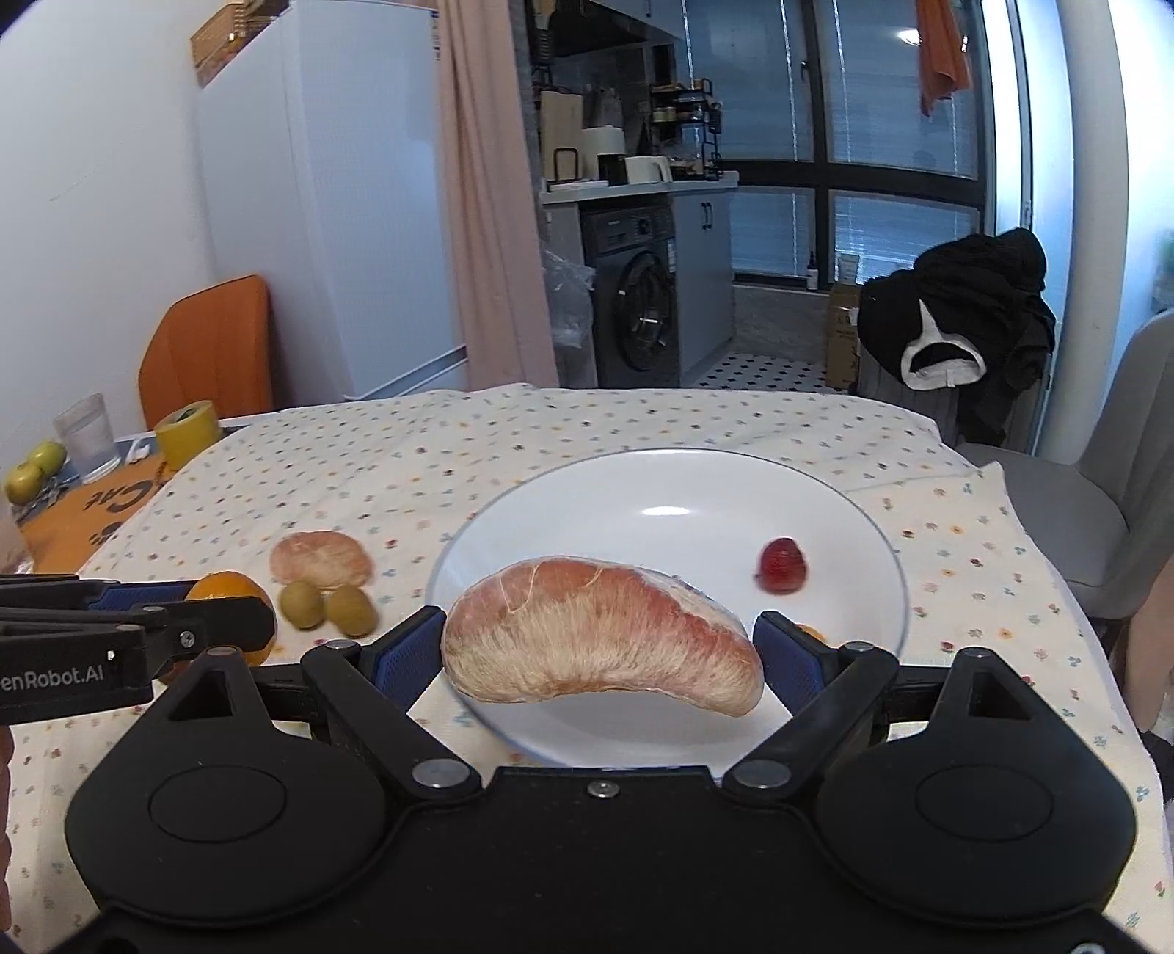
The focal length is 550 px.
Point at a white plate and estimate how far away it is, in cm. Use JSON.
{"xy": [690, 514], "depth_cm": 29.7}
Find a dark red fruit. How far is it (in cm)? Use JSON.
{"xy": [780, 564], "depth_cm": 24.3}
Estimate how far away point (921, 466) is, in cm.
34.4
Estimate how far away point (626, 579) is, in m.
0.134
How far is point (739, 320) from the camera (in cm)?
266.8
